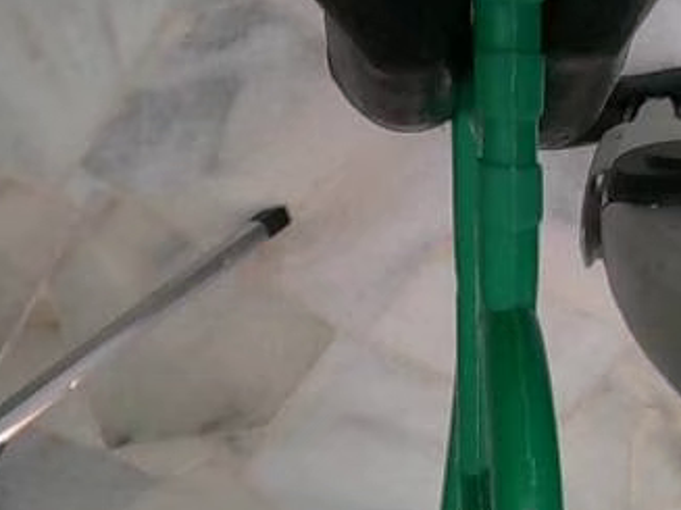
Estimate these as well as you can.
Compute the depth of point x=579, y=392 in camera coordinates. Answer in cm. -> approx. 90.8 cm
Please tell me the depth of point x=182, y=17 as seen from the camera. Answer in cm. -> approx. 77.5 cm
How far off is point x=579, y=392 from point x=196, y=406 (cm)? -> approx. 43.5 cm
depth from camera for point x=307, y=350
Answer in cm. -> approx. 93.1 cm
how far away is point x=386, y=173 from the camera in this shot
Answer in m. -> approx. 0.817 m
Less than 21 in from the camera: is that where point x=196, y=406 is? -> nope
